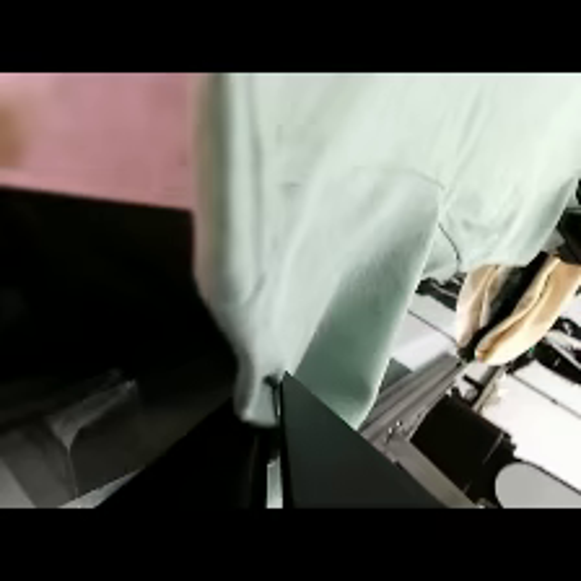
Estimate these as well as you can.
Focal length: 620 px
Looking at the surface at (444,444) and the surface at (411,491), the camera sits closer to the surface at (411,491).
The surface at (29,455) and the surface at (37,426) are 0.7cm apart.
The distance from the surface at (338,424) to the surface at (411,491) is 3.0cm.
